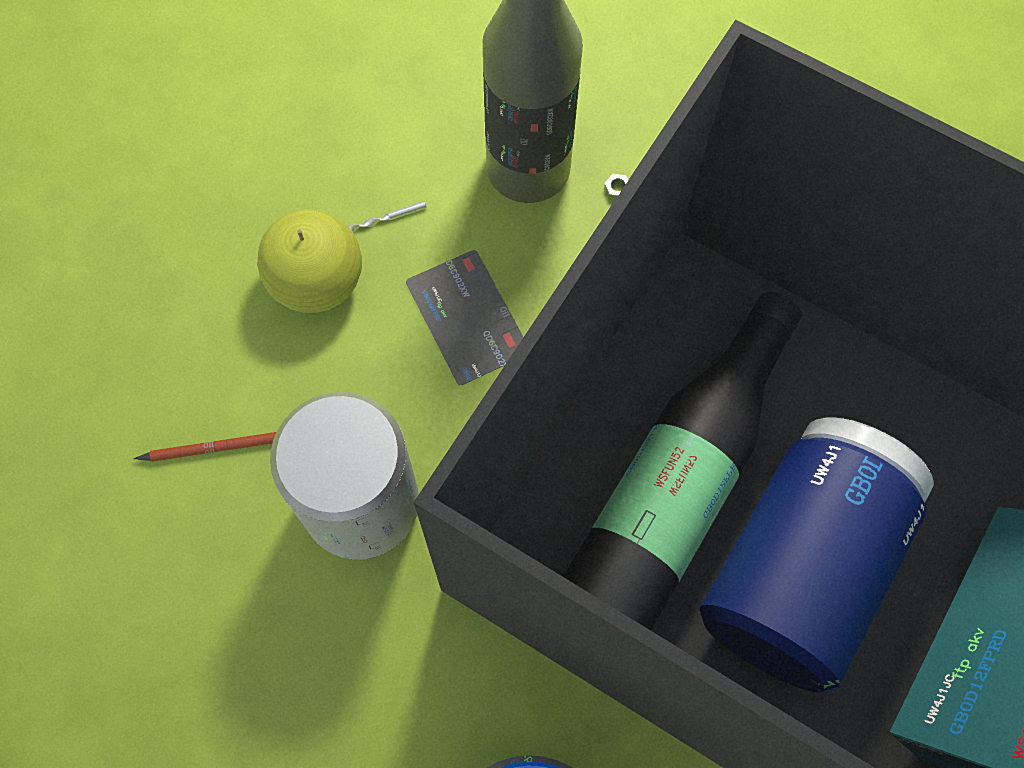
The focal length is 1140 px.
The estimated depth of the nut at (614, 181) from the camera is 79.8 centimetres.
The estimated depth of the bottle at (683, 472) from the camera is 66.4 centimetres.
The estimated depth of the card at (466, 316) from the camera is 76.6 centimetres.
